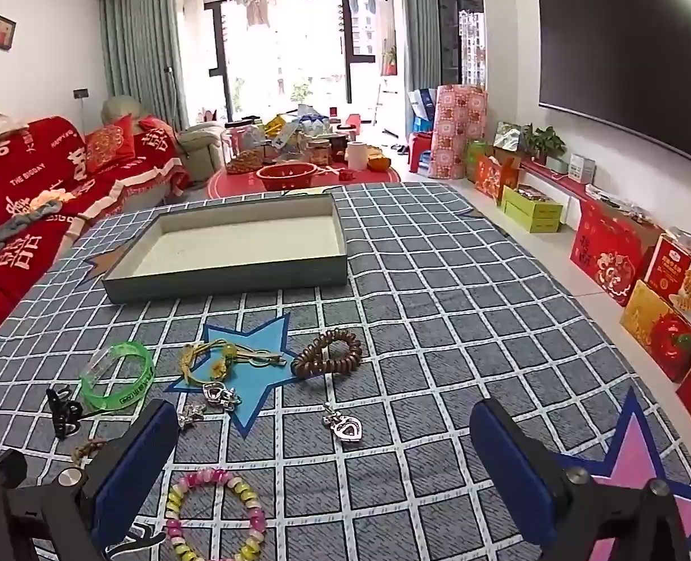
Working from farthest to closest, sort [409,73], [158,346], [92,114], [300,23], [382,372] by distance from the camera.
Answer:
[300,23] → [409,73] → [92,114] → [158,346] → [382,372]

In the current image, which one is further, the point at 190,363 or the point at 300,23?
the point at 300,23

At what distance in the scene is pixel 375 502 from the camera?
17.8 cm

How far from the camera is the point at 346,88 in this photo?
14.173 ft

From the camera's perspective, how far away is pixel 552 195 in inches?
71.82

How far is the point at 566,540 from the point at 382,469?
0.576 ft

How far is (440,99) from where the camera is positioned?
2429 mm

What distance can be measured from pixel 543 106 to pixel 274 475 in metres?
2.594

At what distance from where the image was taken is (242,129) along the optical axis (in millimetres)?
1285

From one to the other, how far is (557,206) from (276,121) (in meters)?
1.660

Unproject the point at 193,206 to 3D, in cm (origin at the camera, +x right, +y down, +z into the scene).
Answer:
(-29.8, -15.1, 63.3)

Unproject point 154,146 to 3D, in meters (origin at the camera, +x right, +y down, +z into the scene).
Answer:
(-1.258, -0.927, 1.951)

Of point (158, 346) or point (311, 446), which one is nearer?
point (311, 446)

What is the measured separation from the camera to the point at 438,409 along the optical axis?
0.237 metres

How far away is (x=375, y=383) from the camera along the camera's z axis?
0.260m

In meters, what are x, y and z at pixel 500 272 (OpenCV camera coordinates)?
(0.189, -0.012, 0.394)

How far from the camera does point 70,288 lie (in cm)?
39.6

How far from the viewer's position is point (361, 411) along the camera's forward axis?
9.37 inches

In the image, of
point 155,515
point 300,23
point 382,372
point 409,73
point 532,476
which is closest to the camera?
point 532,476

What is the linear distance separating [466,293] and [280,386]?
0.219 meters

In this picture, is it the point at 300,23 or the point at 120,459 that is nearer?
the point at 120,459

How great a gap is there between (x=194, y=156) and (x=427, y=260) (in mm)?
2511

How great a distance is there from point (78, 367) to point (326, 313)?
265 millimetres
